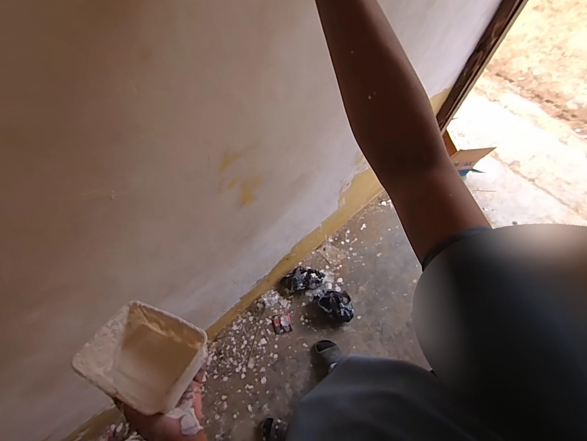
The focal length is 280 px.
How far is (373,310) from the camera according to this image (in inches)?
56.13

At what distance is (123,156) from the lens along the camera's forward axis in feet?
1.30

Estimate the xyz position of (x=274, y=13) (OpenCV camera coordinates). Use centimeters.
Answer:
(-2.7, -29.3, 40.3)

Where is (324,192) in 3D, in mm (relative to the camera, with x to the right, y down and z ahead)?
(116, -104, 1067)

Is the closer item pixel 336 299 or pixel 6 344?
pixel 6 344

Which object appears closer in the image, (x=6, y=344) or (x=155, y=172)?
(x=155, y=172)

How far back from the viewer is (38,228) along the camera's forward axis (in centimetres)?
40.9

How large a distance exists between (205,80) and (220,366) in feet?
4.25

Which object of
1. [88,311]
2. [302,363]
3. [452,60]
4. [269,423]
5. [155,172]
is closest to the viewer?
[155,172]

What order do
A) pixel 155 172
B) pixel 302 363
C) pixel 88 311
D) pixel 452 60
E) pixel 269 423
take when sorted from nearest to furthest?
pixel 155 172 < pixel 88 311 < pixel 452 60 < pixel 269 423 < pixel 302 363

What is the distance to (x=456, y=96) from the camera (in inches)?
48.69

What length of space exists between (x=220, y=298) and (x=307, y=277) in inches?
20.27

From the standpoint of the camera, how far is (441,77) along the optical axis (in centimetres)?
105.4

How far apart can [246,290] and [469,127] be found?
1.86m

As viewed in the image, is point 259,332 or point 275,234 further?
point 259,332

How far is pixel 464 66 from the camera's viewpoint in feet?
3.65

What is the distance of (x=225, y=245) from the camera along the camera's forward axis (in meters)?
0.82

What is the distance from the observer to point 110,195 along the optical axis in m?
0.43

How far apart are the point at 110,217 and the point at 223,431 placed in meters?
1.20

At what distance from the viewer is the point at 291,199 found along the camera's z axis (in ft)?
2.96

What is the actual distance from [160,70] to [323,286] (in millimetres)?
1293

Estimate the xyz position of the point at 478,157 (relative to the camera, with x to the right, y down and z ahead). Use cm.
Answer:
(108.7, -36.7, 166.9)

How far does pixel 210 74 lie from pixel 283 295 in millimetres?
1235
